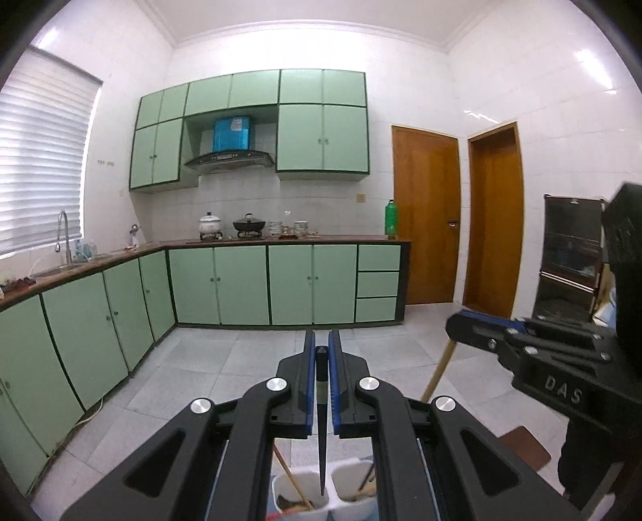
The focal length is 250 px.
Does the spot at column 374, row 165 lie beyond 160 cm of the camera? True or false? True.
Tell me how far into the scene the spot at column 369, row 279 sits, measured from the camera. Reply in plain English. 204 cm or so.
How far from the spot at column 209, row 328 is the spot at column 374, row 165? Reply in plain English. Approximately 227 cm.
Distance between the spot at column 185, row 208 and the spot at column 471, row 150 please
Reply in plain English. Looks like 326 cm.
